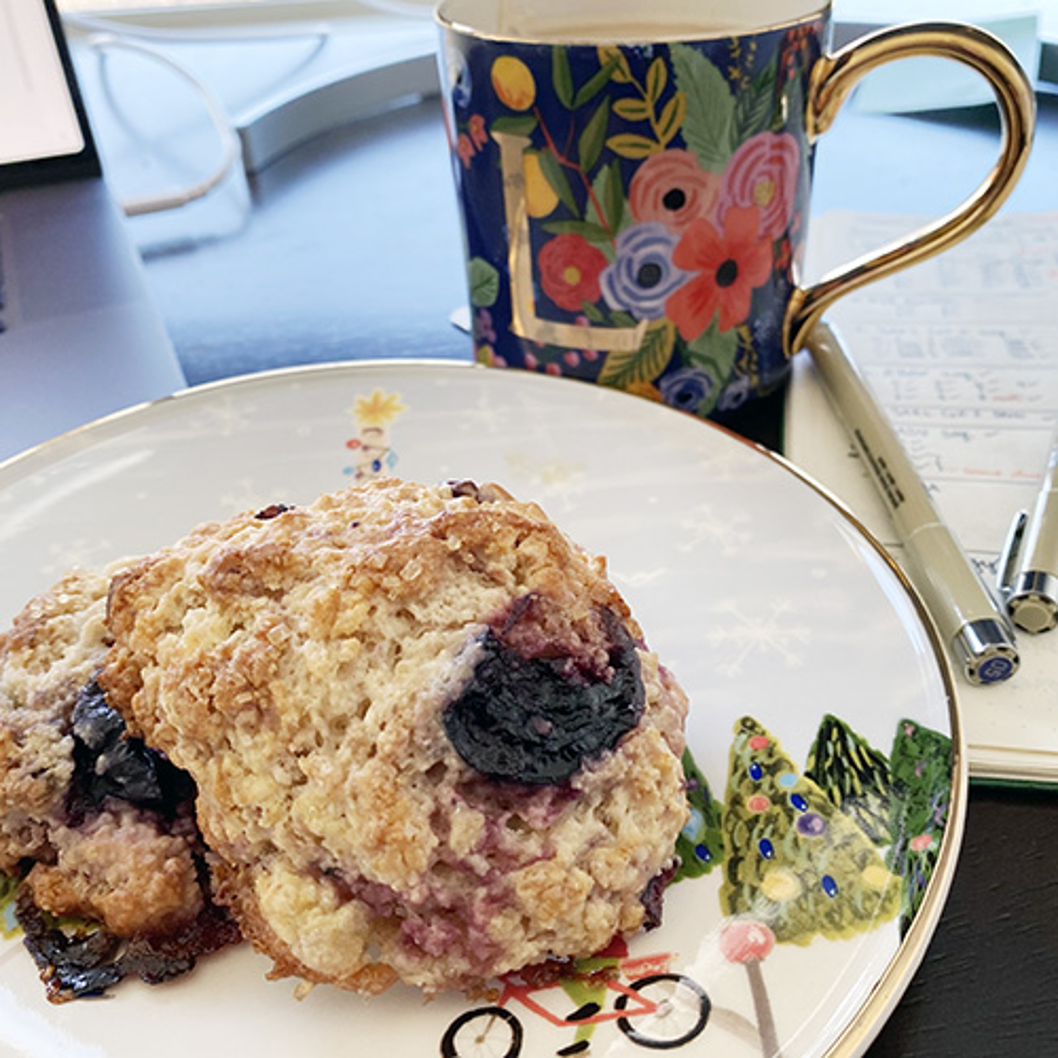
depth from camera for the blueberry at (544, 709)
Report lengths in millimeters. 257mm.
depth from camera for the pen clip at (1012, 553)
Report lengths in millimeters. 335mm.
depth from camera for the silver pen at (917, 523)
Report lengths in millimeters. 338mm.
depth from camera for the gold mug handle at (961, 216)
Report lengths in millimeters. 357mm.
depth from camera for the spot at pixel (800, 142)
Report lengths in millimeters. 349mm.
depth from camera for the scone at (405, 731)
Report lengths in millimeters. 251mm.
